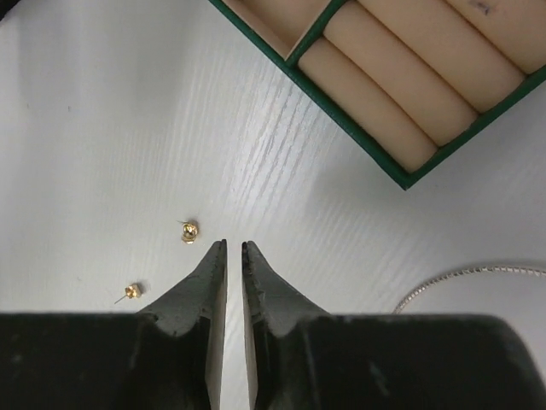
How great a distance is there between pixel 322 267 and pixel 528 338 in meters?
0.092

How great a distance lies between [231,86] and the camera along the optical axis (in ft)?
0.598

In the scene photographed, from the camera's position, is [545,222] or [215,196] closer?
[545,222]

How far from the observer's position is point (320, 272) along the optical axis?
0.198 m

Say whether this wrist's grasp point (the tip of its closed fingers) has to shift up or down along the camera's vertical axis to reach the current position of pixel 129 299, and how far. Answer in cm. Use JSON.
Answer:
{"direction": "down", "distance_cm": 5.4}

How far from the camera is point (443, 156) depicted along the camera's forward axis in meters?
0.138

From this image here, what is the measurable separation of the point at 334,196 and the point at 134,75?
0.130m

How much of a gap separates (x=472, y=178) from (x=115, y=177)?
199 millimetres

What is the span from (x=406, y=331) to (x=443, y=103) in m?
0.120

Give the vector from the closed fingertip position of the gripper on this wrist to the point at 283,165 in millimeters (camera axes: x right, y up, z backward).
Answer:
(21, 37, -37)

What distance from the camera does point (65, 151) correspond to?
24.4 centimetres

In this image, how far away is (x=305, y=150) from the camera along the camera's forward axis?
17.9 centimetres

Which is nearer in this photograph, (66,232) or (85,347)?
(85,347)

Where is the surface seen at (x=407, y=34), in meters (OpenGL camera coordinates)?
(0.046, 0.059, -0.132)

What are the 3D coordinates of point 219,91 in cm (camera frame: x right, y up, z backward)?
(-2.7, 5.7, -18.6)

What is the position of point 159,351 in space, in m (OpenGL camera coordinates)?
(-0.014, -0.017, -0.043)

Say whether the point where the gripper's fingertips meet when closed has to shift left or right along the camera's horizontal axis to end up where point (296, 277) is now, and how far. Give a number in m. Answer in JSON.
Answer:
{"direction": "right", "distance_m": 0.029}

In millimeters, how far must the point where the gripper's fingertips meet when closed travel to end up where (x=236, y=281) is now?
79

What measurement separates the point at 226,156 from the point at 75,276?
0.185 meters

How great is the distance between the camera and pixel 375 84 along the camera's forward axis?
0.142 meters

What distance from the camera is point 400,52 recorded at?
13.5 centimetres

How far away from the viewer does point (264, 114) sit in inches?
7.10

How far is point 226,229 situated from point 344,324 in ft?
0.593

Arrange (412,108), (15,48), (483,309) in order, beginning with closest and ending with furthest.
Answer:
1. (412,108)
2. (483,309)
3. (15,48)

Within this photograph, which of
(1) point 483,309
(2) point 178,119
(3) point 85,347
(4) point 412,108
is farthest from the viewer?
(2) point 178,119

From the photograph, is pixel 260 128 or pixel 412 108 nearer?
pixel 412 108

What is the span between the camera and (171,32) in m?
0.185
